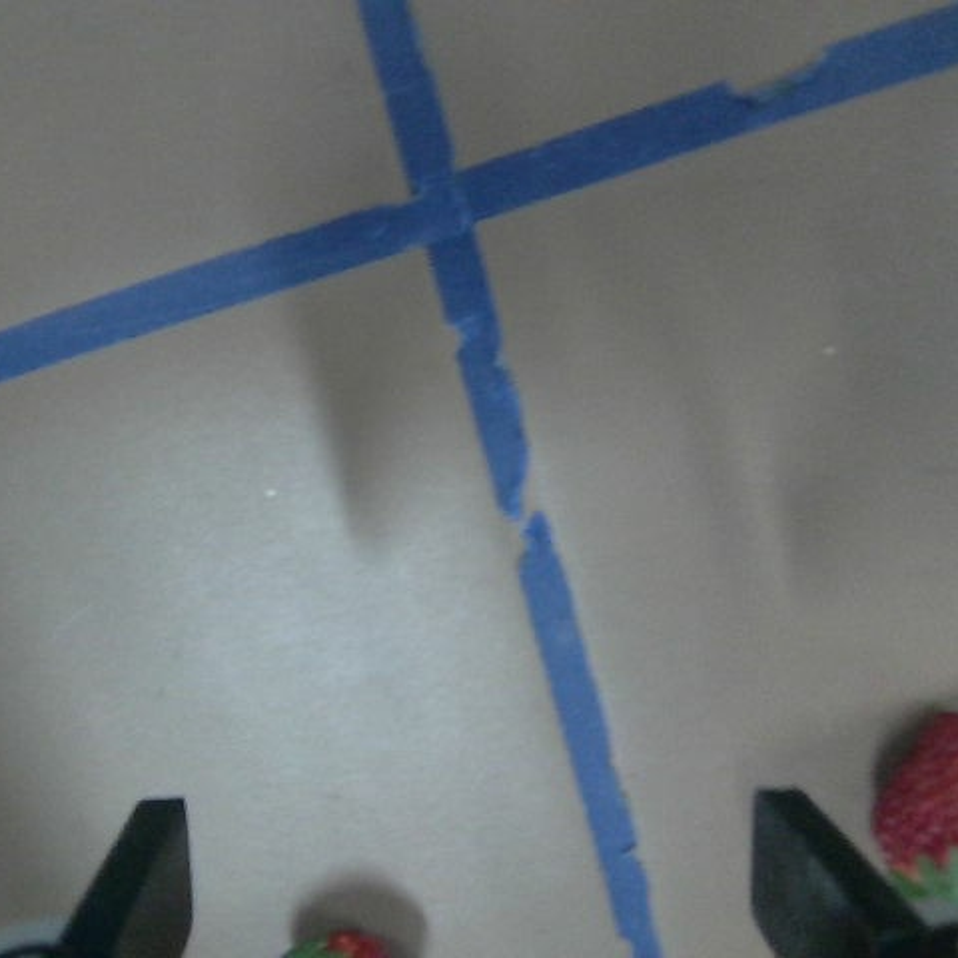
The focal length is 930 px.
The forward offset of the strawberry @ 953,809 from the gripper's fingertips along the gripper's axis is 1.4 cm.
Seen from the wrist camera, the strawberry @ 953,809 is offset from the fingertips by 9.3 cm right.
